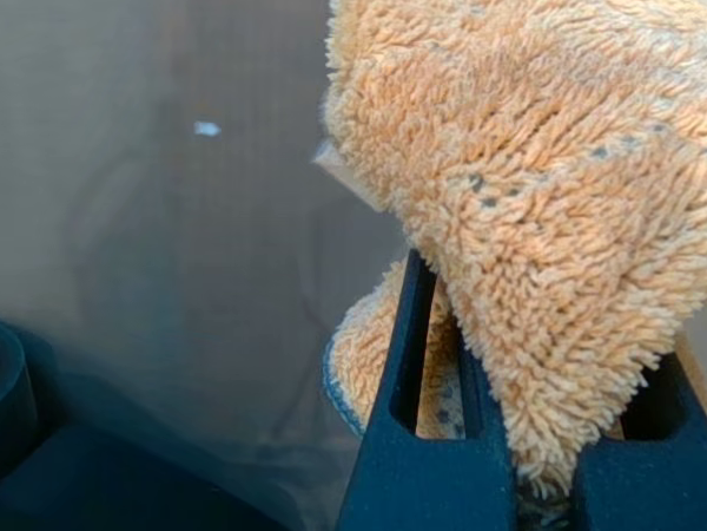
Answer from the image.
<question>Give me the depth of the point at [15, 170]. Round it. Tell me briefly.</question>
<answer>Roughly 47 cm.</answer>
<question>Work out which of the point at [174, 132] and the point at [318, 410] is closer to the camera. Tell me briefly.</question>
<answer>Looks like the point at [174, 132].</answer>
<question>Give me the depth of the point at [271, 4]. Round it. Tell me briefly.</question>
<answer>Looks like 40 cm.</answer>
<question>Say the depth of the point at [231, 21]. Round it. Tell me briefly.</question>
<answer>Depth: 41 cm.</answer>
